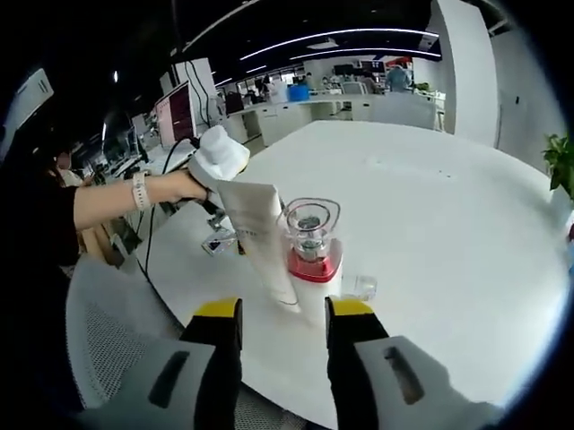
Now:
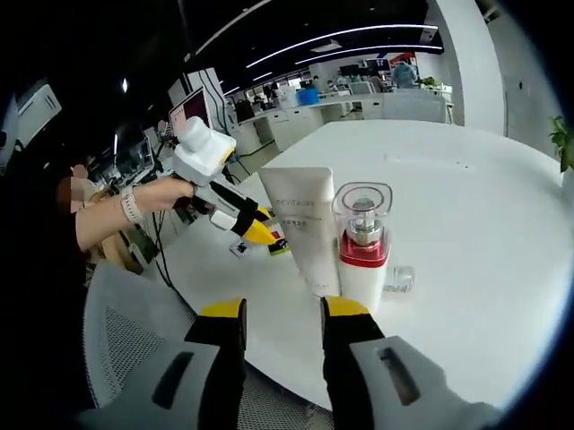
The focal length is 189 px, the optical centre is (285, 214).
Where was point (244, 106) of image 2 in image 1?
[234, 98]
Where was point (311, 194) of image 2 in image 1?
[260, 209]
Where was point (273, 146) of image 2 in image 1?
[259, 140]
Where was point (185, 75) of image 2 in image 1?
[173, 68]
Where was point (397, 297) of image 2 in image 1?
hidden
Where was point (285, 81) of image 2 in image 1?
[278, 76]
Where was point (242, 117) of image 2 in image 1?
[231, 109]
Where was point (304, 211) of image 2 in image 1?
[255, 223]
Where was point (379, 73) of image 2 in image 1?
[374, 74]
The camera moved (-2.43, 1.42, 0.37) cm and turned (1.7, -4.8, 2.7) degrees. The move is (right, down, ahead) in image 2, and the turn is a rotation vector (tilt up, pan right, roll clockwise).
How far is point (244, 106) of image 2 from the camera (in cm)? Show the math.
Same point in image 1: (234, 98)
Lens distortion: too large to triangulate
Estimated depth ≈ 308.8 cm
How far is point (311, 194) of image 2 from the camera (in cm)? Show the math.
Same point in image 1: (260, 209)
Lens distortion: small
Corrected for the turn = (260, 209) rotated by (-1.7, 4.8, -2.7) degrees = (276, 215)
Parallax in x = 276 − 311 = -35 px
Pixels from centre = 276 − 285 = -9 px
Depth = (focal length × move right − pixels from centre × move ahead) ÷ parallax = (189 × (-2.43) − (-9) × 0.37) ÷ (-35) = (-459.27 − (-3.33)) ÷ (-35) = -455.94 ÷ (-35) = 13.0 cm
